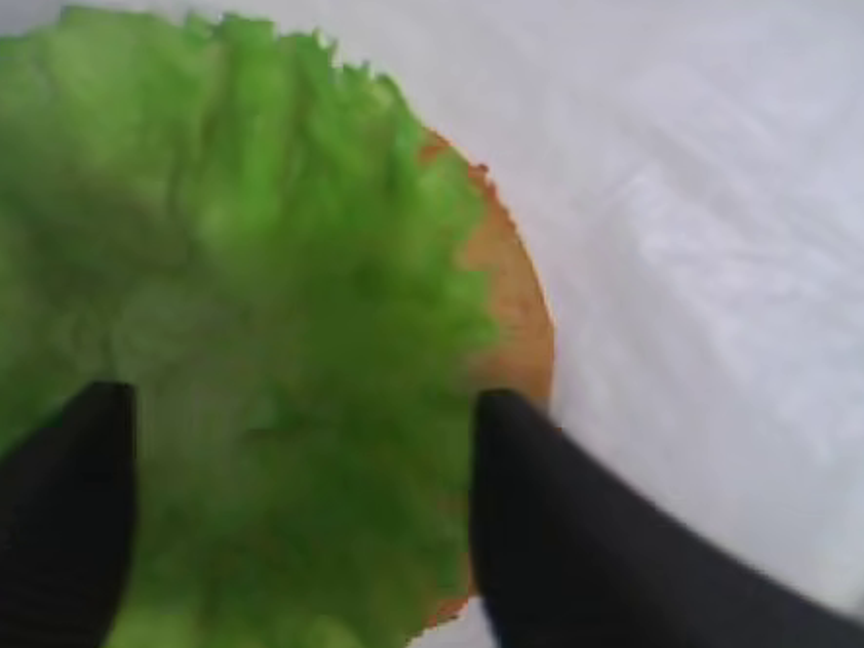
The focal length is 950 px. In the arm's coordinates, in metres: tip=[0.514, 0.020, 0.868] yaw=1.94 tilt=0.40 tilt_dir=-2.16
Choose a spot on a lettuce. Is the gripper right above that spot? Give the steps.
Lettuce: at (184, 387)
Where the gripper would land: (355, 392)
Offset right in the image: about -0.028 m
Offset up in the image: about -0.001 m
Image right, in the arm's axes = (cos(yaw), sin(yaw)) = (cos(1.94), sin(1.94)) = (-0.361, 0.933)
Image up, in the arm's axes = (-sin(yaw), cos(yaw)) = (-0.933, -0.361)
Move = offset right * image right + offset up * image up = -0.028 * (-0.361, 0.933) + (-0.001) * (-0.933, -0.361) = (0.011, -0.026) m
Goal = tip + move = (0.514, 0.020) + (0.011, -0.026) = (0.525, -0.006) m
Distance to move = sqrt(0.011^2 + (-0.026)^2) = 0.028 m
Lined up (within 0.02 m)? 0.028 >= 0.02, so no
